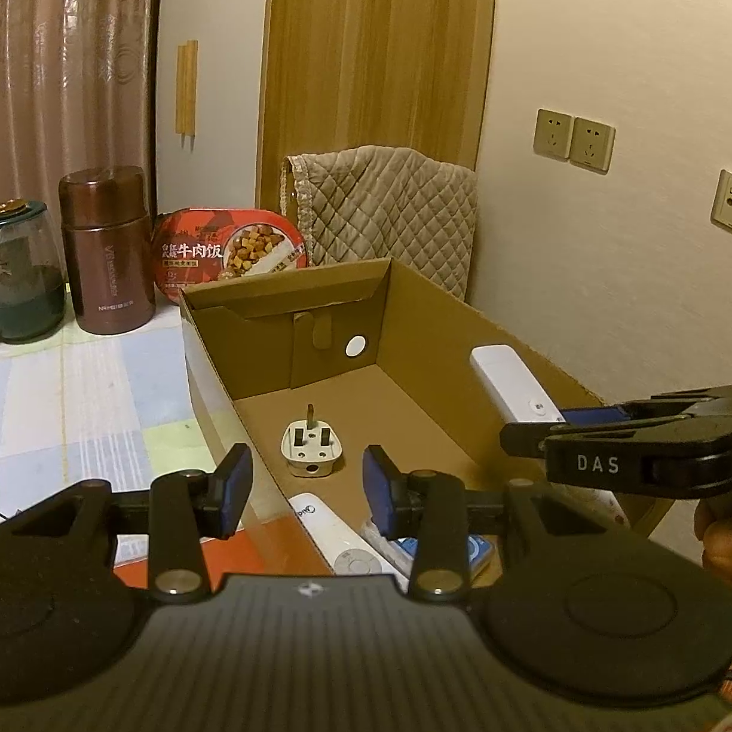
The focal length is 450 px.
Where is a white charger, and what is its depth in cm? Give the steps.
Pixel: (309, 441)
Endpoints: (289, 424), (330, 472)
Size in the image = √((330 − 289)² + (472 − 424)²) = 63 px
Physical size ≈ 5.2 cm
Distance from the camera = focal length × physical size / size in the image = 450 × 5.2 / 63 = 37.1 cm
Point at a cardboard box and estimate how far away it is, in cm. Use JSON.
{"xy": [266, 342], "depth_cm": 40.6}
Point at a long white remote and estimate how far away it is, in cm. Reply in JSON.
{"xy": [512, 388], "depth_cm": 24.0}
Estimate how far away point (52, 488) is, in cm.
31.2
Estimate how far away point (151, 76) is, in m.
1.100
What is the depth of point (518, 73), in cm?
69.6
